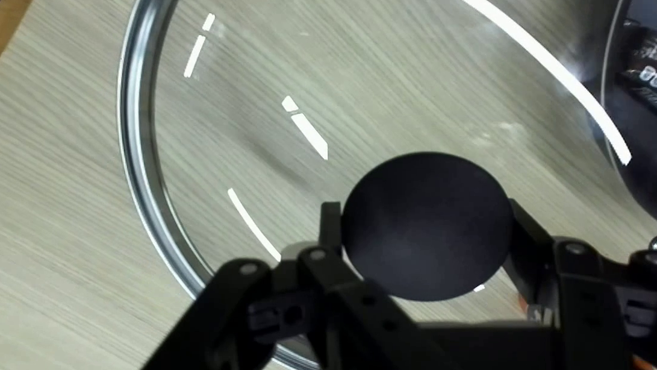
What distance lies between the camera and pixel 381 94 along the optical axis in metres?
0.297

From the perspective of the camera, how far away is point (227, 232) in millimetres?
351

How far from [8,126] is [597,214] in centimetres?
43.9

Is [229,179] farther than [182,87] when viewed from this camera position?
Yes

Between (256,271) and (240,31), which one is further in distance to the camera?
(240,31)

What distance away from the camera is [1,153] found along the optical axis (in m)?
0.321

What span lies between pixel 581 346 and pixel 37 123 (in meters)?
0.347

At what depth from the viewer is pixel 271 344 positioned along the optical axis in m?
0.115

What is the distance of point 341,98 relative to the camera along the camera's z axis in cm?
29.9

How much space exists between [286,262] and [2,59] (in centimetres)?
28.0

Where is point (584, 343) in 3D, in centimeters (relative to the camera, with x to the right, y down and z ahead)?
(4.6, 2.8, 7.8)

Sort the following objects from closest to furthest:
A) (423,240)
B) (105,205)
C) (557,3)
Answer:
(423,240), (557,3), (105,205)

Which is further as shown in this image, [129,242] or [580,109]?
[129,242]

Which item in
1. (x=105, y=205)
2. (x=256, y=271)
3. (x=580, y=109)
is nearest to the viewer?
(x=256, y=271)

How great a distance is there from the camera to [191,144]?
31.6cm

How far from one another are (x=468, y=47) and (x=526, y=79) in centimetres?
4.6

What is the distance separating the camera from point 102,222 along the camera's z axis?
34.8 cm

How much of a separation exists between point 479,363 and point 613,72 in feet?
0.847

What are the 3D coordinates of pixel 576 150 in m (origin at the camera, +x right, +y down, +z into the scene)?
(0.180, -0.025, 0.314)

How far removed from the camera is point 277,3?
27.1 centimetres

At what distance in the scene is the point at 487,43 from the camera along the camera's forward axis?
28.0 cm

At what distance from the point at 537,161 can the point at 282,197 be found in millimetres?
191

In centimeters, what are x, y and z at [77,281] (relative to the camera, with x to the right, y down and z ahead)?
(-21.0, 8.1, 37.6)
